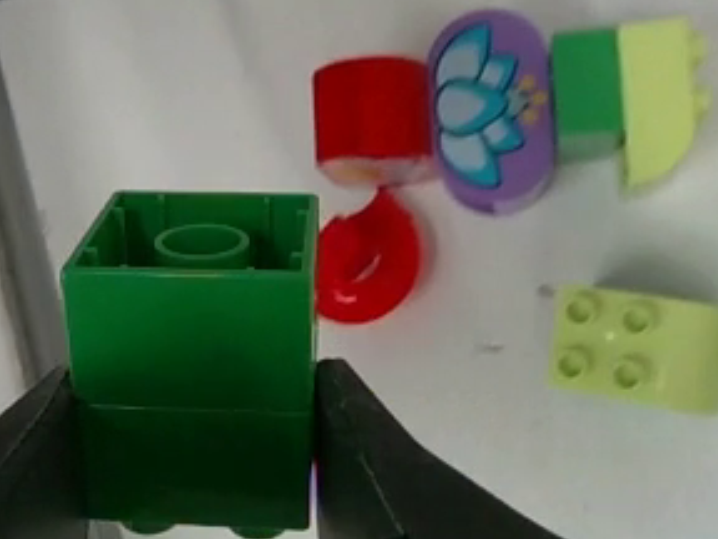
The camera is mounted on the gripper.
Q: Is the distance from the camera to the point at [499, 285] greater than the distance to the point at [100, 13]? Answer yes or no.
A: No.
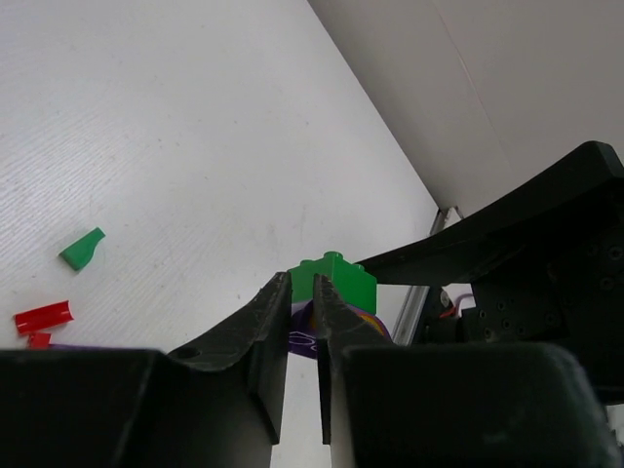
Q: Is the distance from the camera to the point at [474, 259] greater than the distance to the point at [526, 150]? Answer yes or no.
A: No.
